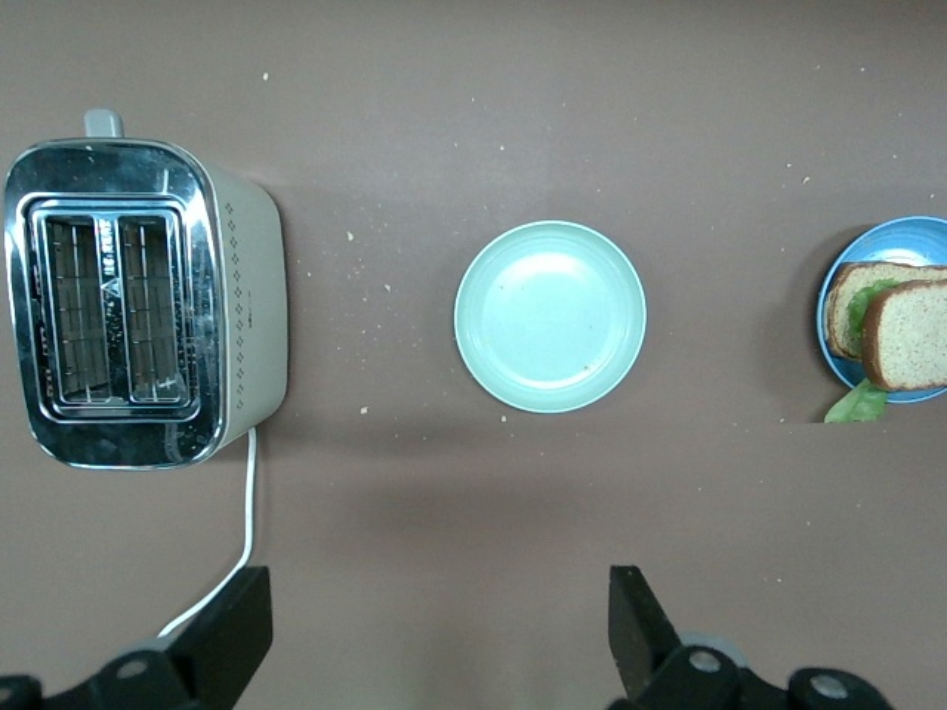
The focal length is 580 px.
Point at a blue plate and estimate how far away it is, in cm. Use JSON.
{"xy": [551, 309], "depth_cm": 60.7}
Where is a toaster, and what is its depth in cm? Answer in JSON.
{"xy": [145, 269], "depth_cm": 44.0}
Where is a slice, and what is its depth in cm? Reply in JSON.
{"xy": [906, 321], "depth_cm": 55.1}
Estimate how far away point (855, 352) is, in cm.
59.3
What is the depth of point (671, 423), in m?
0.634
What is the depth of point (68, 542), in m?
0.630
